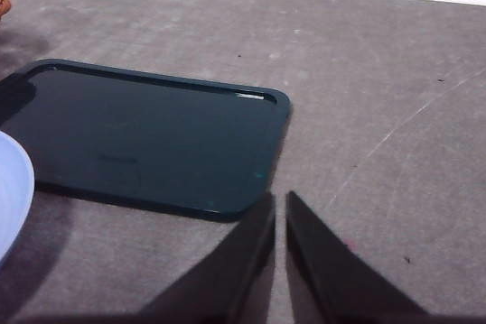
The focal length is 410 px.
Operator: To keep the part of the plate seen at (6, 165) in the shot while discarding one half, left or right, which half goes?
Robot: right
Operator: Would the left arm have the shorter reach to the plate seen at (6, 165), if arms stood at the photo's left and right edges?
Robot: yes
